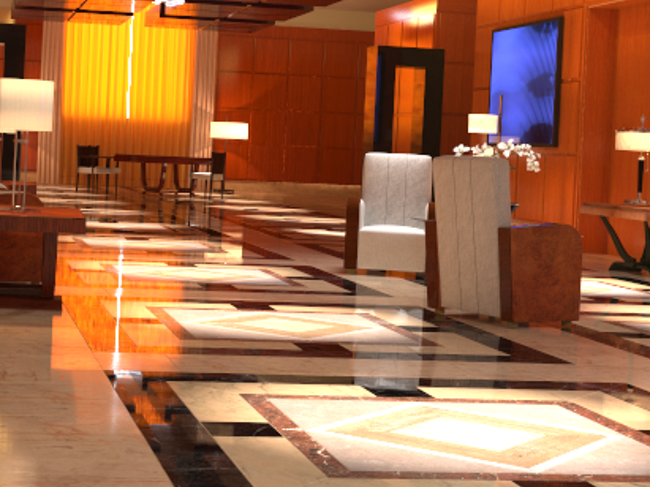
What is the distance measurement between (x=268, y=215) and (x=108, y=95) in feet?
35.9

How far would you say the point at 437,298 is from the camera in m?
8.58

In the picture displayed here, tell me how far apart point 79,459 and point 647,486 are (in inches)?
66.3

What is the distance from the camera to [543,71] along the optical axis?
1621 cm

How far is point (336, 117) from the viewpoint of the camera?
104ft

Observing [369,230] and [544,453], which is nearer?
[544,453]

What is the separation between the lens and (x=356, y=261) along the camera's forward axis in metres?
11.2

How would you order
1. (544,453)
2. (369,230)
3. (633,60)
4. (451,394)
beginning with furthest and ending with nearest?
(633,60) > (369,230) > (451,394) > (544,453)

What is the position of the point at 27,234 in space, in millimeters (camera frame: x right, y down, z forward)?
(-1863, -50, 8677)

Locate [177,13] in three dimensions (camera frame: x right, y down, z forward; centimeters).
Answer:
(-257, -404, 2431)

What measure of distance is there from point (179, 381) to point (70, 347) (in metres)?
0.94

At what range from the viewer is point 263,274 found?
422 inches

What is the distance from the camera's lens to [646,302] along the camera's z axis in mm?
10213

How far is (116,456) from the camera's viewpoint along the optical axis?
4226 mm

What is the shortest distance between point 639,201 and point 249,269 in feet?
12.3

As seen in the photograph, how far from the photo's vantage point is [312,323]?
7.83 m

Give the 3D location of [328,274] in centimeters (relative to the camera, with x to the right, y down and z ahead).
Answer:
(2, 24, 1104)

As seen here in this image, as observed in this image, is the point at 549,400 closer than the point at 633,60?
Yes

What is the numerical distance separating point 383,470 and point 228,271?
6594mm

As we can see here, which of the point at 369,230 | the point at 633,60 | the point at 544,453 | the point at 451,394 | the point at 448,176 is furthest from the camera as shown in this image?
the point at 633,60

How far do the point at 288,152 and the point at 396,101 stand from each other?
7887 millimetres

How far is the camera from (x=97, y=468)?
4048 mm
